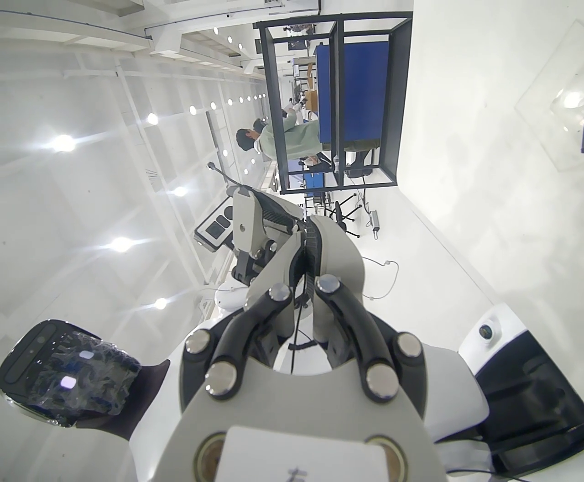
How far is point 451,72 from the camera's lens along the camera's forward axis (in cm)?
36.5

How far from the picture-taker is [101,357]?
0.374 metres

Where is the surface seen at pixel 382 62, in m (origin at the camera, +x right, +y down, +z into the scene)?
(0.545, -1.080, 1.305)

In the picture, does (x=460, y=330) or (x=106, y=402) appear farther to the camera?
(x=460, y=330)

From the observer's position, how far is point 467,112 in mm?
340

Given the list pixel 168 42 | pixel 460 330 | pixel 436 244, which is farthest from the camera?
pixel 168 42

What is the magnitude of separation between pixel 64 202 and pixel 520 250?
132.42 inches

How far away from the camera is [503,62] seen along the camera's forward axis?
258 mm

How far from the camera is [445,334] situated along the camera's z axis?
1.492 meters

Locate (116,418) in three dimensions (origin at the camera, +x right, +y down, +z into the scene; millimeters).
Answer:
(-330, 339, 353)

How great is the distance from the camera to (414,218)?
6.357ft

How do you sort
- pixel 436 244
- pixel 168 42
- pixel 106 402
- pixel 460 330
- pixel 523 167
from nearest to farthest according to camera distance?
pixel 523 167 < pixel 106 402 < pixel 460 330 < pixel 436 244 < pixel 168 42

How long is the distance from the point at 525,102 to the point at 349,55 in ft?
4.778

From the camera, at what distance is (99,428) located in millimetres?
355

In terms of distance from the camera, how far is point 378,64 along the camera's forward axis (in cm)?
131.5

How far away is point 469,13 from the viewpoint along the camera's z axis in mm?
299

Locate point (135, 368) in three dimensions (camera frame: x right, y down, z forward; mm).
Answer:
(-320, 269, 403)

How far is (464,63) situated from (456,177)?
190 millimetres

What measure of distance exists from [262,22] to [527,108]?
1052 millimetres

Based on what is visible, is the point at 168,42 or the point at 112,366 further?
the point at 168,42

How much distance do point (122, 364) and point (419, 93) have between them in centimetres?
86.0

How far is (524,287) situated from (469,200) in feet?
0.511

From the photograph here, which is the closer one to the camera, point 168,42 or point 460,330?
point 460,330
